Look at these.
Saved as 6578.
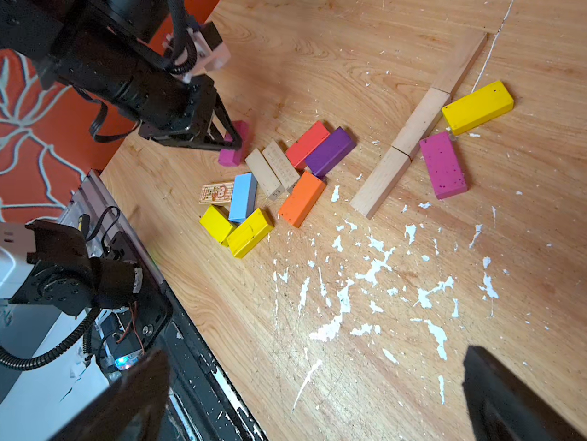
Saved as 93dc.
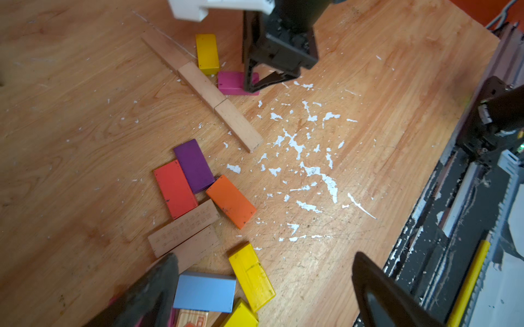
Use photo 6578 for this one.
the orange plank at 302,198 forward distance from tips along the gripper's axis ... 26 cm
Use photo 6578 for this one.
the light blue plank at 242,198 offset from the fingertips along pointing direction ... 30 cm
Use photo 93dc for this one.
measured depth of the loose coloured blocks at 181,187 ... 22 cm
